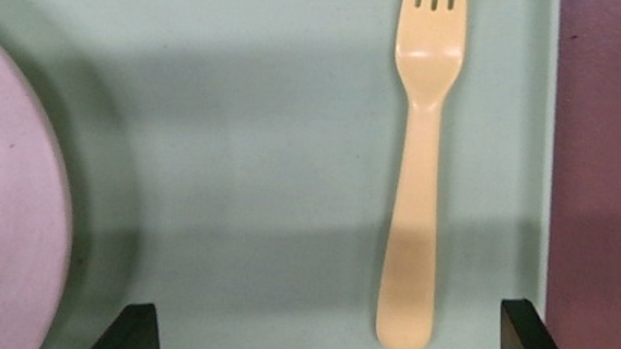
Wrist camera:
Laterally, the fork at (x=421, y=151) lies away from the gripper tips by 3.1 centimeters to the right.
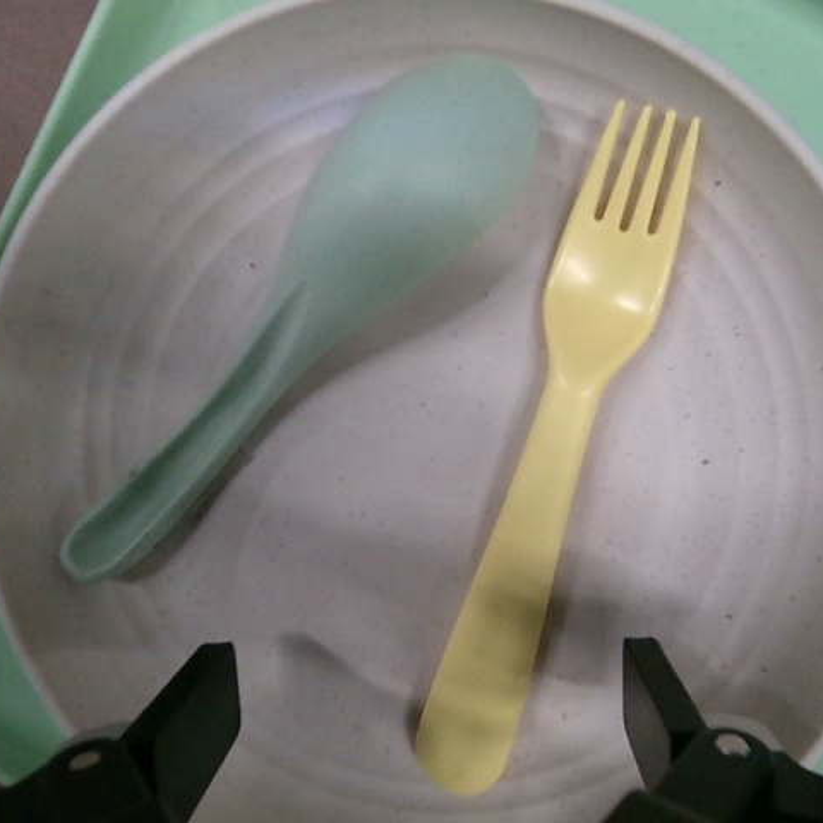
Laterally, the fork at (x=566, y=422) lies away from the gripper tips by 3.1 centimeters to the right.
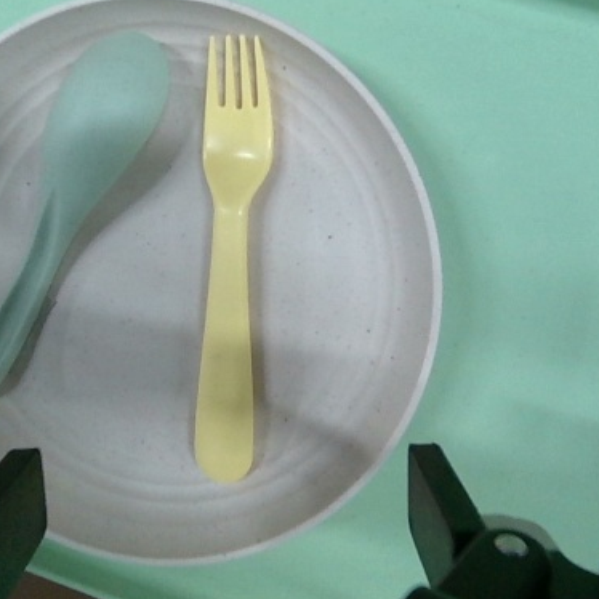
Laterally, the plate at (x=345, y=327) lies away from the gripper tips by 4.0 centimeters to the right.
